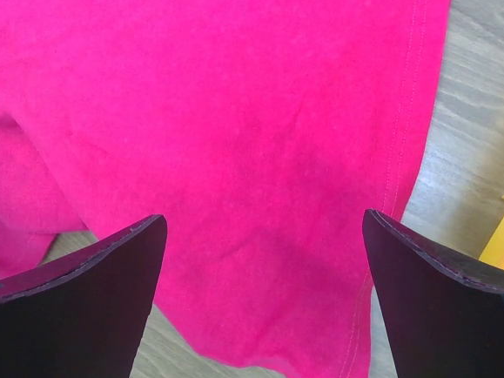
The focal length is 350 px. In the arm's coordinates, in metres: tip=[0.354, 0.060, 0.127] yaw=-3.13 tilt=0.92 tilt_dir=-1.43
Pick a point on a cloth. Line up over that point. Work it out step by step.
Cloth: pixel (249, 102)
Going straight down, the gripper lands at: (292, 205)
Gap right in the picture ≈ -0.030 m
Gap up in the picture ≈ 0.074 m
Picture right, in the arm's axes = (cos(yaw), sin(yaw)) = (cos(-3.13), sin(-3.13)) = (-1.000, -0.012)
Picture up, in the arm's axes = (-sin(yaw), cos(yaw)) = (0.012, -1.000)
Move = gap right * picture right + gap up * picture up = -0.030 * (-1.000, -0.012) + 0.074 * (0.012, -1.000) = (0.031, -0.074) m
Goal = tip + move = (0.354, 0.060) + (0.031, -0.074) = (0.385, -0.014) m
Distance to move = sqrt(0.031^2 + (-0.074)^2) = 0.080 m
Lined up already (within 0.02 m)? 0.080 >= 0.02, so no
